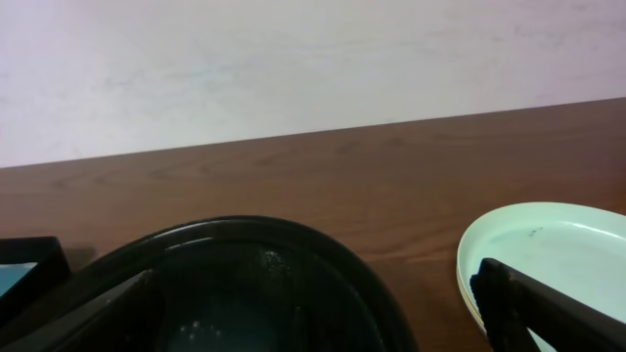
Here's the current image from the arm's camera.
pixel (411, 322) depth value - 0.26 m
nearer of pixel (441, 155) and pixel (215, 121) - pixel (441, 155)
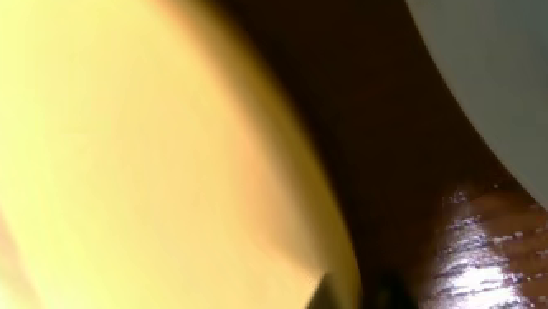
pixel (71, 270) depth value - 0.16 m
nearer of pixel (66, 268) and pixel (350, 30) - pixel (350, 30)
